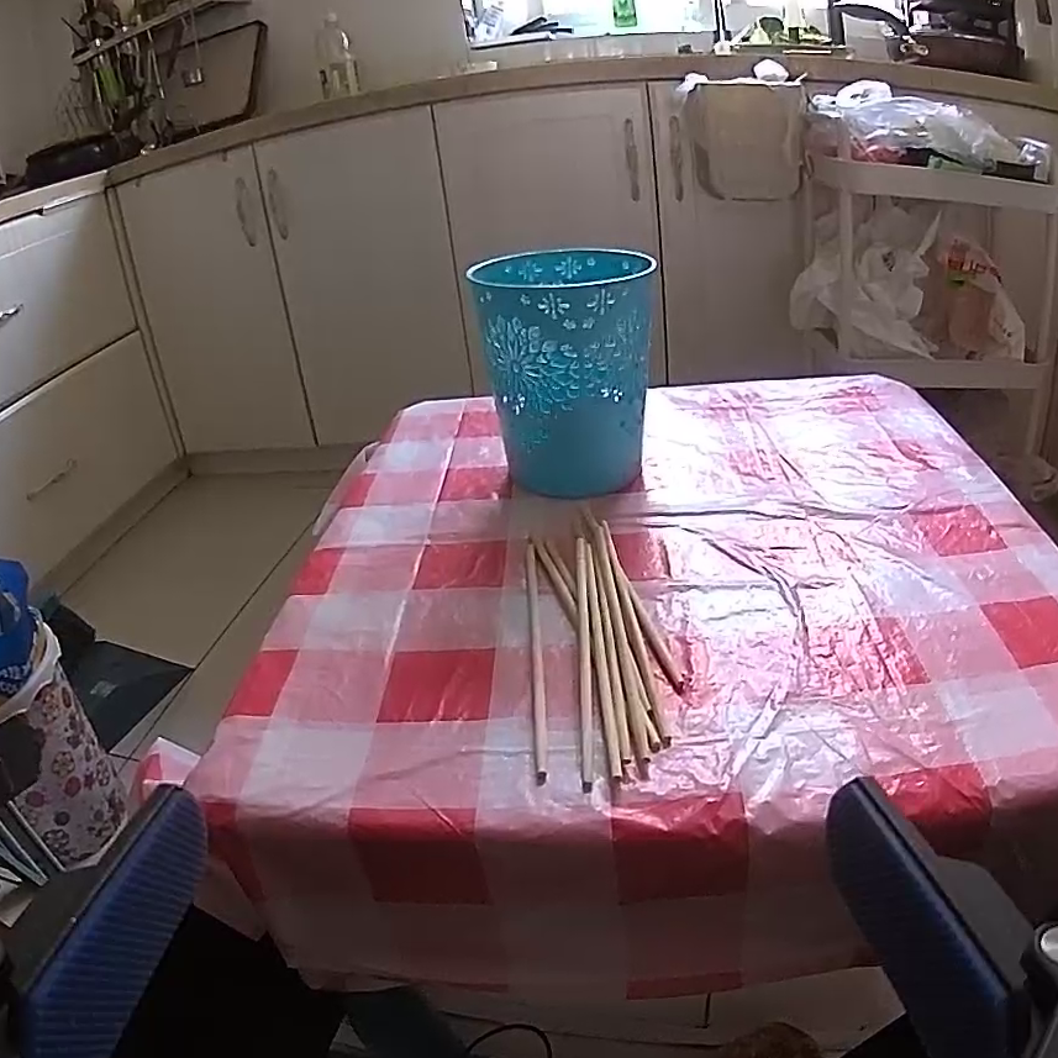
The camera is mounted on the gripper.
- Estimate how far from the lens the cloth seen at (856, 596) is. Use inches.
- Approx. 15.9 in
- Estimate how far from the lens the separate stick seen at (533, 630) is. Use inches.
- Approx. 16.3 in
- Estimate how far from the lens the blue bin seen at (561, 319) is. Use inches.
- Approx. 17.9 in
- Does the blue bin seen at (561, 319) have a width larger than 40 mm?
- Yes
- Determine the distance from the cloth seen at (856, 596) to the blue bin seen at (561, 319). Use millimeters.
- Approx. 245 mm
